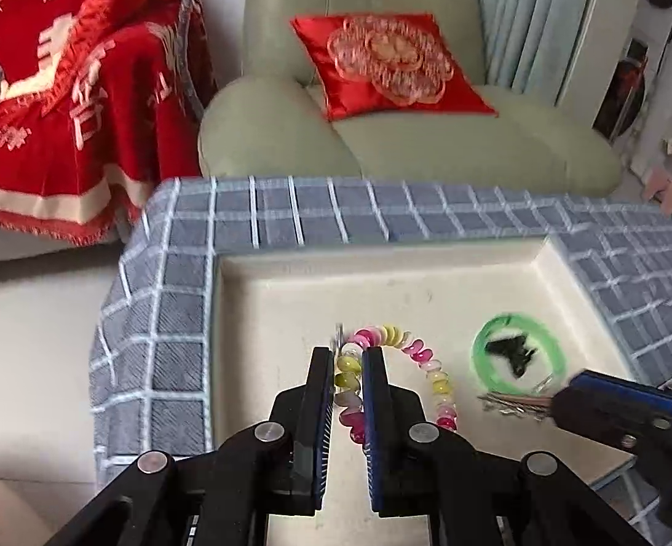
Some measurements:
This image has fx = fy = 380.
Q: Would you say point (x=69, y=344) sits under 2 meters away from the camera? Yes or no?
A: Yes.
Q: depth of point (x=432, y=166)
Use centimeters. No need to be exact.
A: 63 centimeters.
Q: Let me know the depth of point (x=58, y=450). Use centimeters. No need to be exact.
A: 62 centimeters.
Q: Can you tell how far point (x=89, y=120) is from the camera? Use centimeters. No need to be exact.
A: 55 centimeters.
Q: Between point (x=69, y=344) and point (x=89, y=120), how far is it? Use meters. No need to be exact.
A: 0.57 meters.
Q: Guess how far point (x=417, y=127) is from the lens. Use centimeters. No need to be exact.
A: 71 centimeters.
